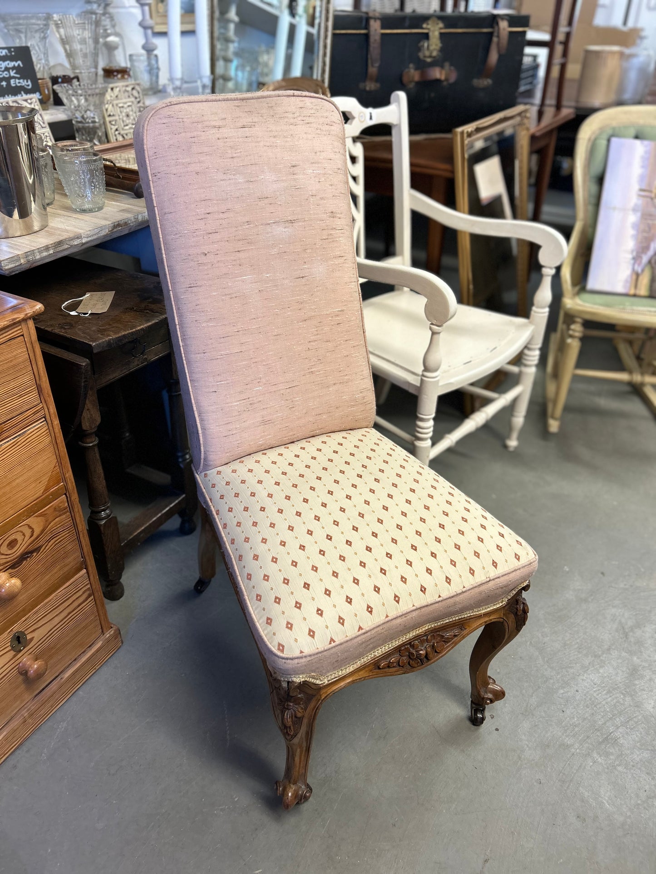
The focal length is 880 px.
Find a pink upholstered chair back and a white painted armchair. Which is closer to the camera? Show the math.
Pink upholstered chair back: at (255, 267), depth ≈ 142.4 cm
White painted armchair: at (429, 327), depth ≈ 196.7 cm
Depths: 142.4 < 196.7
Answer: pink upholstered chair back
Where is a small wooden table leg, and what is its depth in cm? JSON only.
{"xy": [101, 505], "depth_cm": 165.1}
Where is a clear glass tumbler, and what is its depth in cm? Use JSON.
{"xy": [83, 180], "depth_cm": 157.6}
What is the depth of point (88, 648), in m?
1.628
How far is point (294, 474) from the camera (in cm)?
145.0
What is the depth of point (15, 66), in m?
1.740
